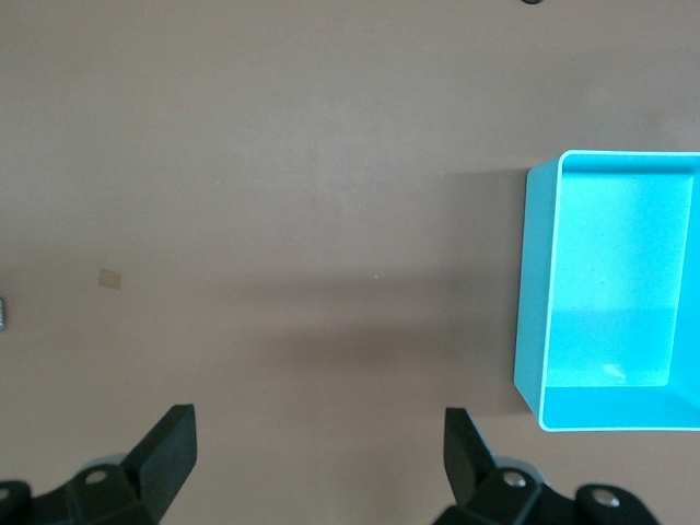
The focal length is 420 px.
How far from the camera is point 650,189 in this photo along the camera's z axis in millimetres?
550

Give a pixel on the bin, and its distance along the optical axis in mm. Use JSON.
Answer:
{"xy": [526, 296], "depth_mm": 541}

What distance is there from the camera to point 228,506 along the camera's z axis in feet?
1.977

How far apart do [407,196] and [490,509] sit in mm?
479

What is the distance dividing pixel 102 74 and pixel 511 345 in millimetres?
636

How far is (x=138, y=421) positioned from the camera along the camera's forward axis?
584 millimetres

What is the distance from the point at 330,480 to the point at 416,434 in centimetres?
13.9

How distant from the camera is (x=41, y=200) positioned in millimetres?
542

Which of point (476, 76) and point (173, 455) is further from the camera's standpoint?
point (476, 76)

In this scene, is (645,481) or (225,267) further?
(645,481)

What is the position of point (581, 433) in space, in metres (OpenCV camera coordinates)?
(0.325, 0.241, 0.597)

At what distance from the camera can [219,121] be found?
1.747 feet

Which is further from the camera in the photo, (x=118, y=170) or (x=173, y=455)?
(x=118, y=170)

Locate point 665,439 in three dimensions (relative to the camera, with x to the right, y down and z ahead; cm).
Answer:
(44.8, 25.1, 60.1)

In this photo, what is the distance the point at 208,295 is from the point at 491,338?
0.386 metres

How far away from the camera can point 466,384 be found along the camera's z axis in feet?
1.918

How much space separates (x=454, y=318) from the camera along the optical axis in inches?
22.51

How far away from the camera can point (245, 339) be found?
571 millimetres
